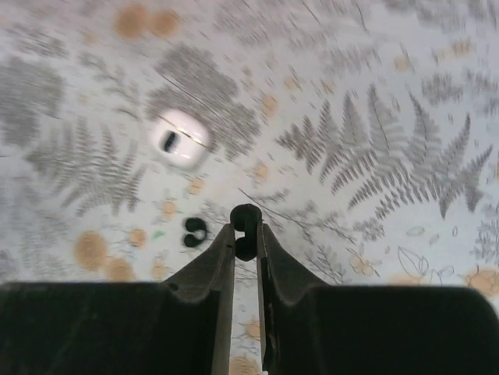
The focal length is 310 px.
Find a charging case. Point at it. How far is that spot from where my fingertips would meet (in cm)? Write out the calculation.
Where the fingertips would meet: pixel (246, 230), depth ≈ 14.9 cm
Charging case: pixel (181, 140), depth ≈ 26.1 cm
Ahead = object depth − fingertip depth = 26.1 − 14.9 = 11.2 cm
Right of the fingertips ≈ -5.7 cm
Down from the fingertips ≈ -6.2 cm
Total distance = √(ahead² + right² + down²) = √(11.2² + (-5.7)² + (-6.2)²) = 14.0 cm
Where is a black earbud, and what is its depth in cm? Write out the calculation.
Pixel: (195, 224)
Edge pixels: (195, 217), (195, 246)
Size in pixels = 246 − 217 = 29 px
Physical size ≈ 2.6 cm
Depth = focal length × physical size ÷ size in pixels = 310 × 2.6 ÷ 29 = 27.8 cm
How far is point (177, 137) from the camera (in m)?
0.262
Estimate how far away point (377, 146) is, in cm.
24.0
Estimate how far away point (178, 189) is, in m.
0.284
